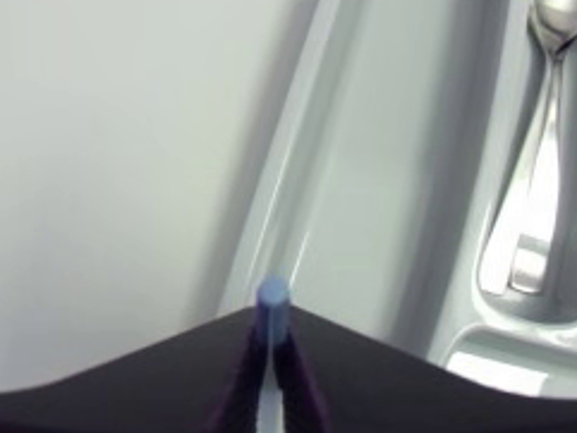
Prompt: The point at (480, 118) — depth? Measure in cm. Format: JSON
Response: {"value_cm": 23.1}

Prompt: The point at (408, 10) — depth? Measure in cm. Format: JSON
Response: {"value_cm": 28.1}

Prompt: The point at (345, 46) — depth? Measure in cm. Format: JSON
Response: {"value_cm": 26.6}

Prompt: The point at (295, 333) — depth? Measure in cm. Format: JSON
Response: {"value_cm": 8.7}

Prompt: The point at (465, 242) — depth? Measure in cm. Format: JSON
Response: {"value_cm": 20.5}

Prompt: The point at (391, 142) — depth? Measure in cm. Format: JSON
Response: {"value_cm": 26.4}

